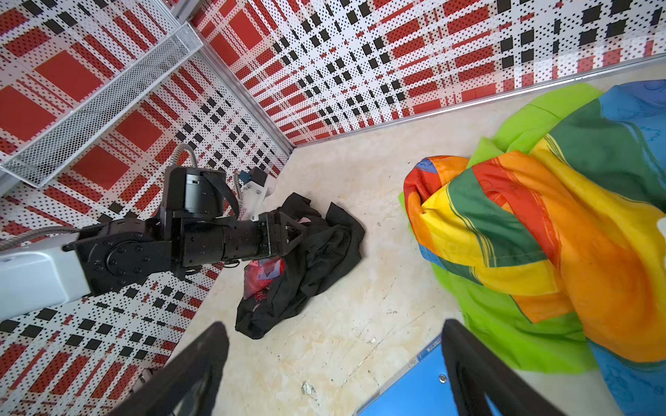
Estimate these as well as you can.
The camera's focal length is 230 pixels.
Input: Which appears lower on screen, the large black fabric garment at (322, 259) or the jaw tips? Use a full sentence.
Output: The jaw tips are lower in the frame.
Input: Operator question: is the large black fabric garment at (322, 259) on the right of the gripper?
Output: No
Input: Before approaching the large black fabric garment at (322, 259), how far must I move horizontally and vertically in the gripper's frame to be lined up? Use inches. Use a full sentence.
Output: The in-plane displacement from the gripper axis to the large black fabric garment at (322, 259) amounts to 0.9 in to the left and 7.3 in down.
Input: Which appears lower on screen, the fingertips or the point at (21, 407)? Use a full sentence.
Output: The point at (21, 407) is lower in the image.
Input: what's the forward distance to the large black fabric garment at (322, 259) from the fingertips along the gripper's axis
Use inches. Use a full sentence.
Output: Measured along the approach axis, the fingertips are short of the large black fabric garment at (322, 259) by 10.7 in.
